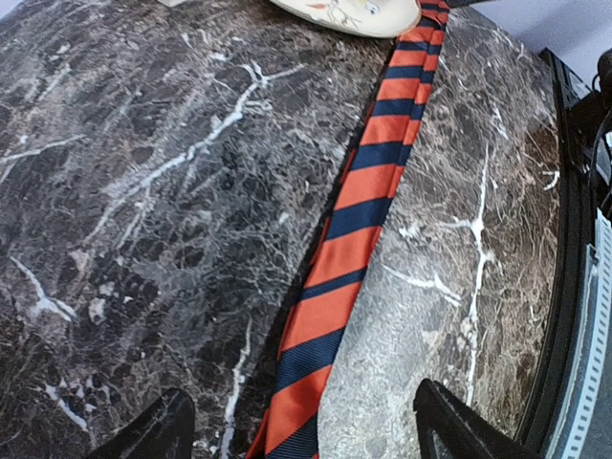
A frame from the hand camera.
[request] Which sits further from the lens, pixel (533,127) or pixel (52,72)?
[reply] pixel (533,127)
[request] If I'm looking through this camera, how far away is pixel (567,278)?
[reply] 257 mm
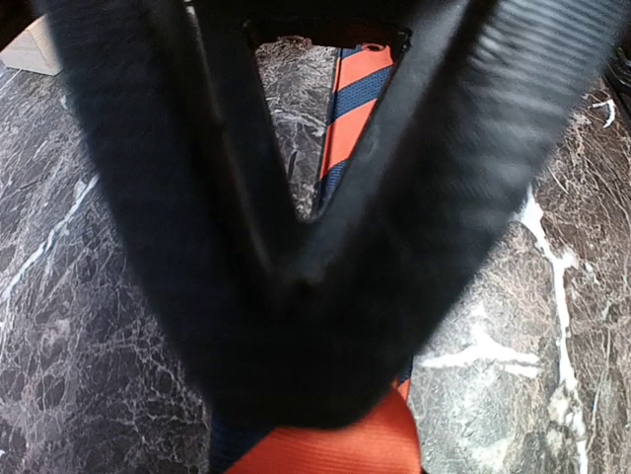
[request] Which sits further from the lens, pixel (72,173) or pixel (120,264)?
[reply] pixel (72,173)
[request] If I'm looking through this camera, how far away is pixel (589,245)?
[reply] 125 mm
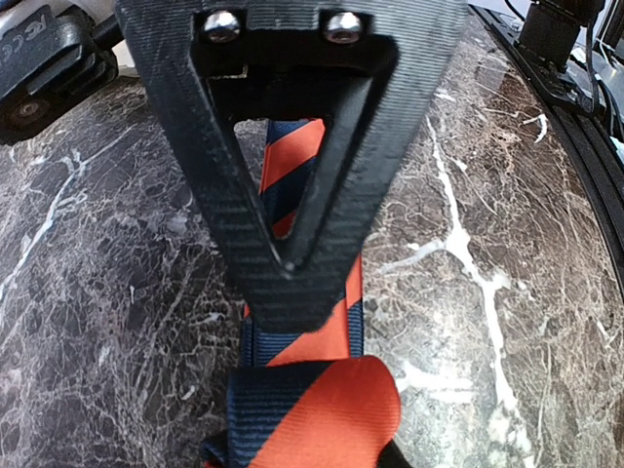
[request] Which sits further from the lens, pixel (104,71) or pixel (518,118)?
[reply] pixel (518,118)
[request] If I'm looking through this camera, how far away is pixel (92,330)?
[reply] 119 mm
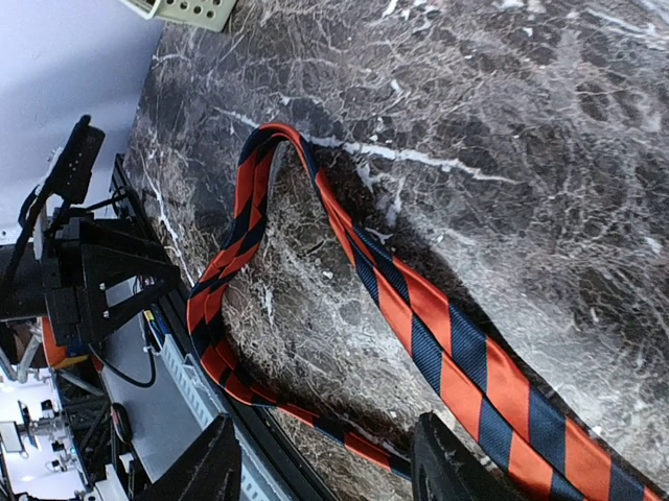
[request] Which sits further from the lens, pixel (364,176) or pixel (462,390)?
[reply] pixel (364,176)
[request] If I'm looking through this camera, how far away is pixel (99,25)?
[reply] 407 mm
